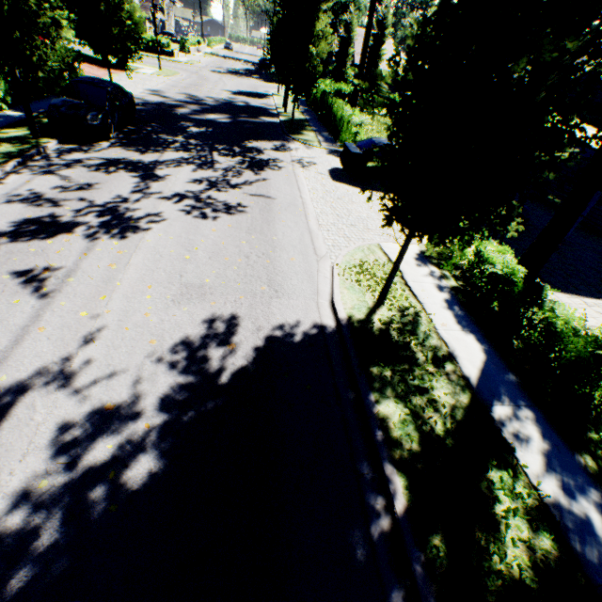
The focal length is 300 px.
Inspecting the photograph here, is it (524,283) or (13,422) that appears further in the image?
(524,283)

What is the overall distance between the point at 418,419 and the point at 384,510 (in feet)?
4.73

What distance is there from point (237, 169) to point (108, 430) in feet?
35.0

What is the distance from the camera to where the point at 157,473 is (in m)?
3.62

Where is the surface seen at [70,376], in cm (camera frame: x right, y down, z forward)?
(-333, 109, 434)

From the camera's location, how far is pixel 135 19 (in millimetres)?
24625

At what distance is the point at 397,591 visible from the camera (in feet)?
10.5

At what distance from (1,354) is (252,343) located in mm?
3668

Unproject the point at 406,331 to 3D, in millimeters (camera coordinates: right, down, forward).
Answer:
(2171, 627, 6176)

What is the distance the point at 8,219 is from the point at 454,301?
35.1 feet

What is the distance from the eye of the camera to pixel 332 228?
9.39m

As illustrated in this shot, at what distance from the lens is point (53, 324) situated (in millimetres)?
4969

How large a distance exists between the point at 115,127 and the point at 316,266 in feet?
37.6

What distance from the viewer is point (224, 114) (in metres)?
19.4

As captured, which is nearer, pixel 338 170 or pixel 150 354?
pixel 150 354

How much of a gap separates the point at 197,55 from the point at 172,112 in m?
45.7

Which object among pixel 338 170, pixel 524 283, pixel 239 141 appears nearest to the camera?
pixel 524 283

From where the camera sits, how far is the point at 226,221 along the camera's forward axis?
8.62 meters

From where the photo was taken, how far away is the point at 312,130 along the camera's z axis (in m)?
19.8

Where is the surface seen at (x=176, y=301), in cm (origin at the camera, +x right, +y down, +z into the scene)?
(-243, 1, 588)

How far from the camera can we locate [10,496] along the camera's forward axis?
10.6 ft

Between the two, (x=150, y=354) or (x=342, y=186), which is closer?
(x=150, y=354)

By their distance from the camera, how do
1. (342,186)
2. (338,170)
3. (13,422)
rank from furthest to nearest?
(338,170), (342,186), (13,422)
